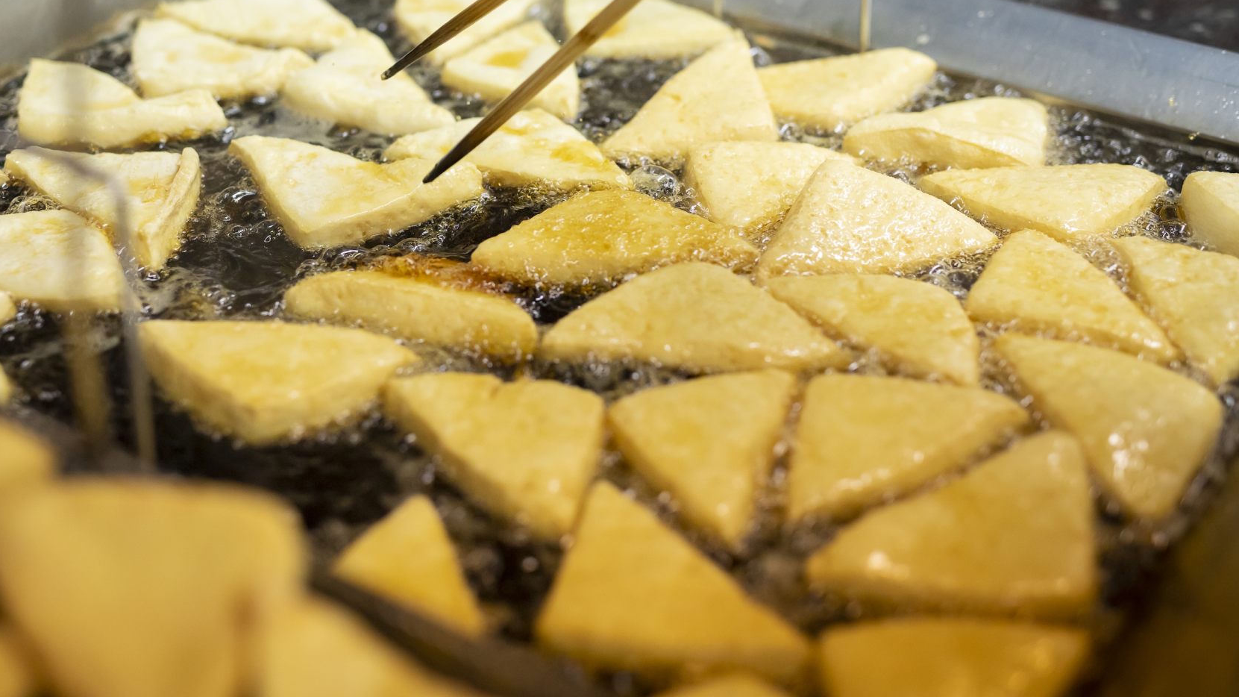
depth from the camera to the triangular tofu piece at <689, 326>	68 centimeters
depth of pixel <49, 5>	90 centimeters
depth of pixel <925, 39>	90 centimeters
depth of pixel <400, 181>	77 centimeters
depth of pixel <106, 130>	82 centimeters
